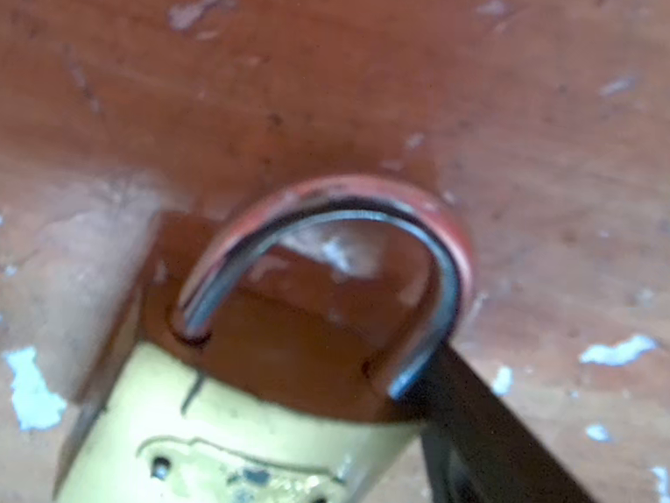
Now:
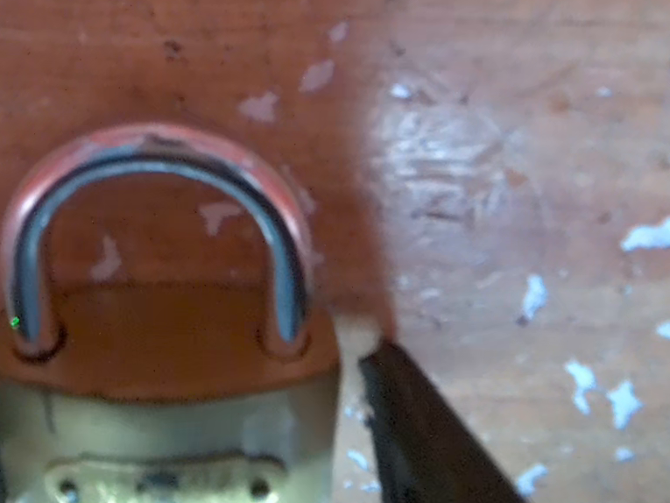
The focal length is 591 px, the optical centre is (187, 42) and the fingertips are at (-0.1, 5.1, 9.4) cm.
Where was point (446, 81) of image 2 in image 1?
[486, 199]
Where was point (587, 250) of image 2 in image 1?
[552, 356]
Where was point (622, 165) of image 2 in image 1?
[600, 294]
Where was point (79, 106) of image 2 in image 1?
[177, 149]
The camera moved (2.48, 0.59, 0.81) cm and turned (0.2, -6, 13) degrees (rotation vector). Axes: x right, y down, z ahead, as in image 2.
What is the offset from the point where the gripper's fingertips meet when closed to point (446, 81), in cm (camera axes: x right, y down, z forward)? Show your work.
Same point in image 1: (486, 199)
Lens distortion: small
With the camera's turn undone = (486, 199) rotated by (-0.2, 6, -13) degrees = (599, 128)
Disparity in x = 599 - 446 = 153 px
Pixels from centre = 599 - 187 = 412 px
Depth = (focal length * move right - pixels from centre * move ahead) / disparity = (591 * 2.48 - 412 * 0.81) / 153 = (1465.68 - 333.72) / 153 = 1131.96 / 153 = 7.4 cm
Right of the camera = (x - centre x) * depth / focal length = (446 - 187) * 7.4 / 591 = 3.2 cm
Down from the camera = (y - centre y) * depth / focal length = (81 - 42) * 7.4 / 591 = 0.5 cm
Offset = (right, down, depth) - fingertips = (3.2, 0.5, 7.4) - (-0.1, 5.1, 9.4) = (3.3, -4.6, -2.0) cm
If I closed now, would that point be between the fingertips? no
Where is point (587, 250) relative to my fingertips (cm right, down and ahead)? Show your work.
Same point in image 1: (552, 356)
Lens distortion: small
With the camera's turn undone = (552, 356) rotated by (-0.2, 6, -13) degrees = (713, 279)
Disparity in x = 713 - 587 = 126 px
Pixels from centre = 713 - 187 = 526 px
Depth = (focal length * move right - pixels from centre * move ahead) / disparity = (591 * 2.48 - 526 * 0.81) / 126 = (1465.68 - 426.06) / 126 = 1039.62 / 126 = 8.3 cm
Right of the camera ~ 5.6 cm
Down from the camera ~ 2.7 cm
Offset = (right, down, depth) - fingertips = (5.6, 2.7, 8.3) - (-0.1, 5.1, 9.4) = (5.7, -2.4, -1.1) cm
If I closed now, would that point be between the fingertips? no
